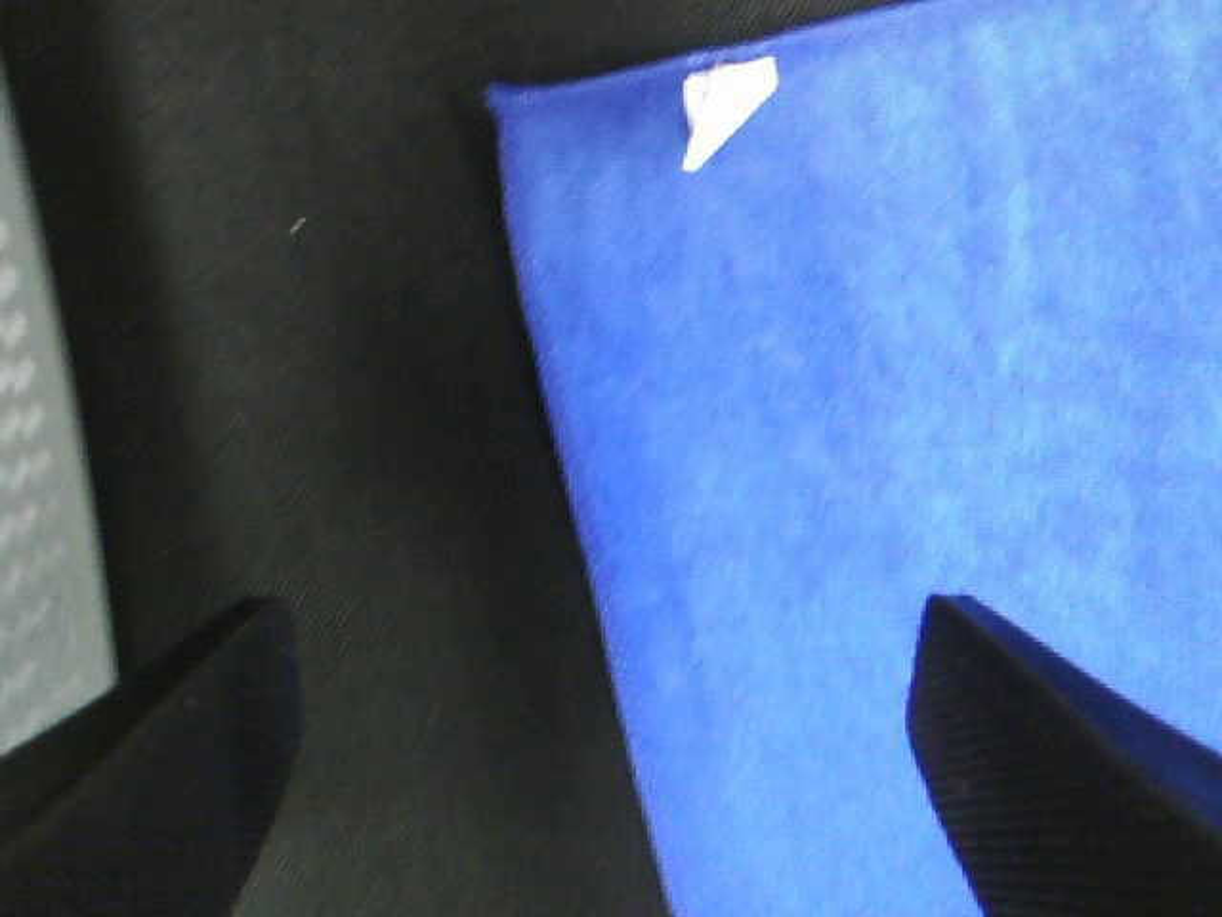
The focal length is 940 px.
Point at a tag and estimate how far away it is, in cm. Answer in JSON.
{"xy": [724, 104], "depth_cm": 26.4}
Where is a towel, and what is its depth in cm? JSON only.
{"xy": [877, 423], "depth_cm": 27.9}
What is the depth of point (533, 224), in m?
0.262
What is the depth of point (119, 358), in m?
0.253
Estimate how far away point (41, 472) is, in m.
0.227
